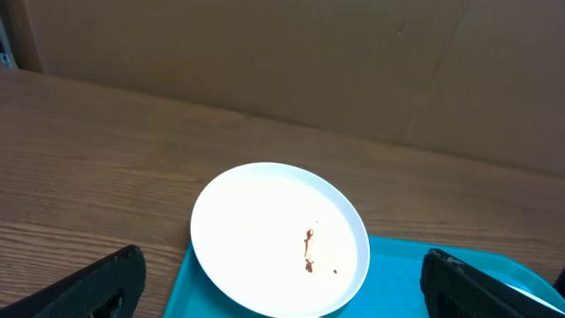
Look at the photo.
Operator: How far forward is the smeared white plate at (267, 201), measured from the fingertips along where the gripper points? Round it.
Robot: 21 cm
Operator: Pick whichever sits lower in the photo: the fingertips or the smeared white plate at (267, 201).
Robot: The fingertips
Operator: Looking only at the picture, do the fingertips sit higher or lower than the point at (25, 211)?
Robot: Lower
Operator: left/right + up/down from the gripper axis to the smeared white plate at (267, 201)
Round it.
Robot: Left: 2 cm and down: 12 cm
